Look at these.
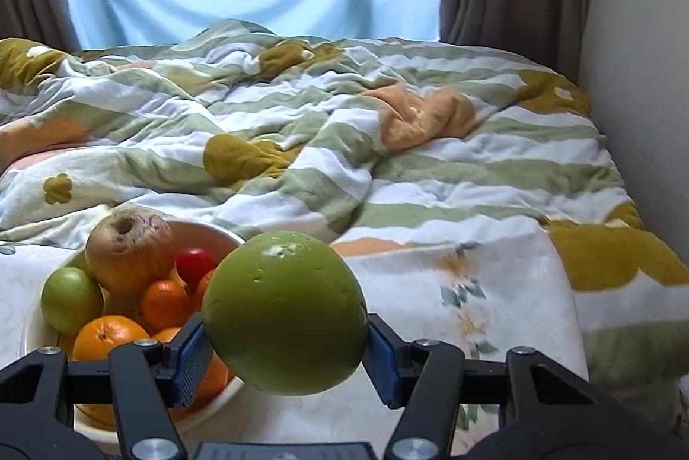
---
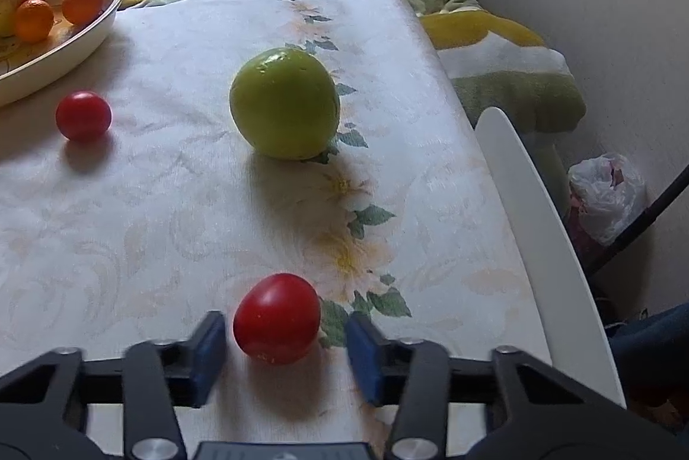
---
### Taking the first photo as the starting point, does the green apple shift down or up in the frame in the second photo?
up

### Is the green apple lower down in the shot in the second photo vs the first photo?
no

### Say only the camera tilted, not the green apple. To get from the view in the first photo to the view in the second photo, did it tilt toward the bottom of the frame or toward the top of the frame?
toward the bottom of the frame

